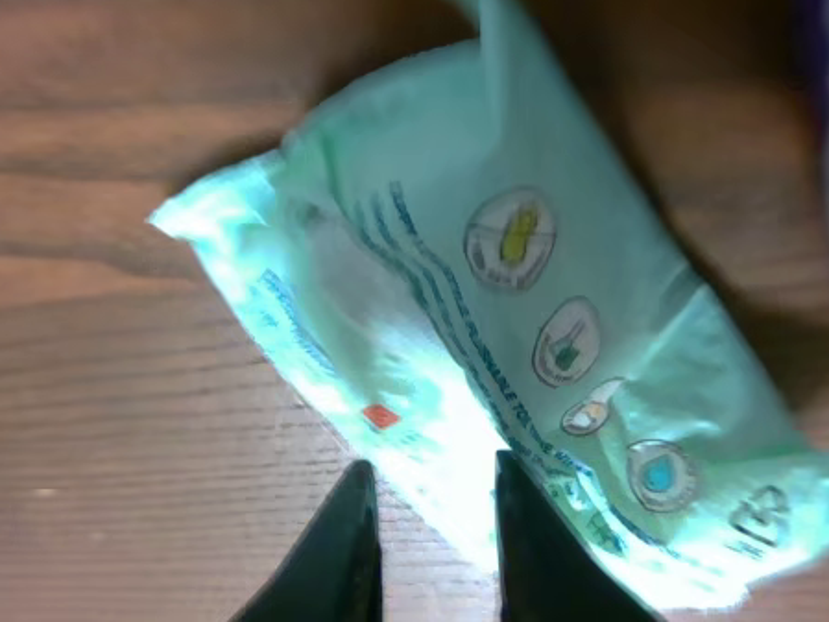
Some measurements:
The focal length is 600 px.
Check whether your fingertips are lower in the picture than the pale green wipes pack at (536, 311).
yes

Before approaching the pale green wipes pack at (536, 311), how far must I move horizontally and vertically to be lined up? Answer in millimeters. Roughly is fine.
right: 20, up: 26

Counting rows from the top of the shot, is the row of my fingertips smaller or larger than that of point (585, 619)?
smaller

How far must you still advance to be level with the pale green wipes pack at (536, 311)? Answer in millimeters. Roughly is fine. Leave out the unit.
17

